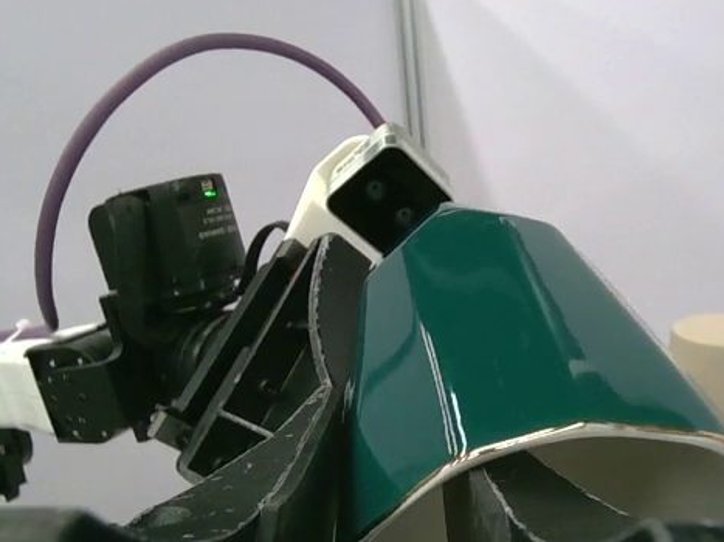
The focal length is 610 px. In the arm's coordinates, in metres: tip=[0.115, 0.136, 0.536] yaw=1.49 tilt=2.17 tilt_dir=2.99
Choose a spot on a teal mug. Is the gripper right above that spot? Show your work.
Teal mug: pixel (501, 349)
Going straight down, the gripper lands at: (390, 394)
Offset right in the picture: about 0.023 m
Offset up in the picture: about -0.032 m (as if seen from straight overhead; perspective puts the point's pixel above the landing spot)
Picture right, in the arm's axes = (cos(yaw), sin(yaw)) = (cos(1.49), sin(1.49)) = (0.081, 0.997)
Picture up, in the arm's axes = (-sin(yaw), cos(yaw)) = (-0.997, 0.081)
Move = offset right * picture right + offset up * picture up = 0.023 * (0.081, 0.997) + (-0.032) * (-0.997, 0.081) = (0.034, 0.020) m
Target = tip + move = (0.115, 0.136) + (0.034, 0.020) = (0.149, 0.156) m
Length of the move = sqrt(0.034^2 + 0.020^2) = 0.039 m
Lined up (within 0.02 m)? 0.039 >= 0.02, so no
